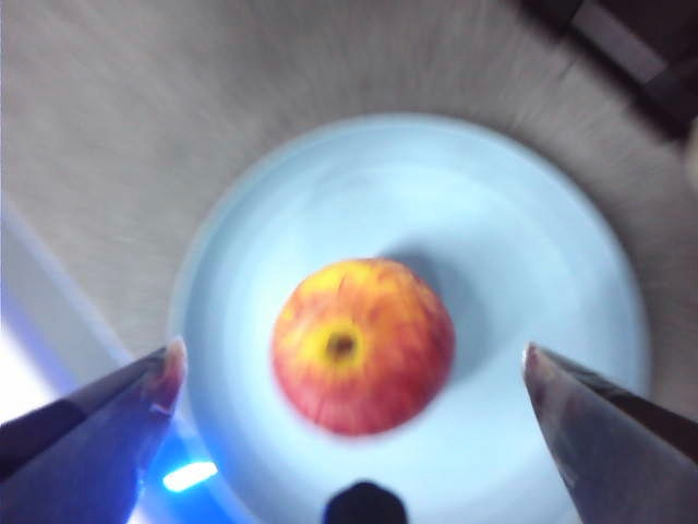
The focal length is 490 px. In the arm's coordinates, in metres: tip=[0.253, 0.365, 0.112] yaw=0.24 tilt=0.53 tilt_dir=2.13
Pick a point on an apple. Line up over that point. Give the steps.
Apple: pixel (364, 338)
Where the gripper would land: (374, 349)
Offset right in the picture ≈ -0.003 m
Offset up in the picture ≈ 0.003 m
Picture right, in the arm's axes = (cos(yaw), sin(yaw)) = (cos(0.24), sin(0.24)) = (0.971, 0.238)
Picture up, in the arm's axes = (-sin(yaw), cos(yaw)) = (-0.238, 0.971)
Move = offset right * picture right + offset up * picture up = -0.003 * (0.971, 0.238) + 0.003 * (-0.238, 0.971) = (-0.004, 0.002) m
New position = tip + move = (0.253, 0.365) + (-0.004, 0.002) = (0.249, 0.367) m
Distance to move = sqrt((-0.004)^2 + 0.002^2) = 0.004 m
Lined up already (within 0.02 m)? 0.004 < 0.02, so yes
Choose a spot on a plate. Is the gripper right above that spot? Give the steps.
Plate: pixel (440, 195)
Where the gripper would land: (374, 349)
Offset right in the picture ≈ 0.023 m
Offset up in the picture ≈ 0.068 m
Picture right, in the arm's axes = (cos(yaw), sin(yaw)) = (cos(0.24), sin(0.24)) = (0.971, 0.238)
Picture up, in the arm's axes = (-sin(yaw), cos(yaw)) = (-0.238, 0.971)
Move = offset right * picture right + offset up * picture up = 0.023 * (0.971, 0.238) + 0.068 * (-0.238, 0.971) = (0.006, 0.072) m
New position = tip + move = (0.253, 0.365) + (0.006, 0.072) = (0.259, 0.437) m
Distance to move = sqrt(0.006^2 + 0.072^2) = 0.072 m
Lined up (within 0.02 m)? 0.072 >= 0.02, so no
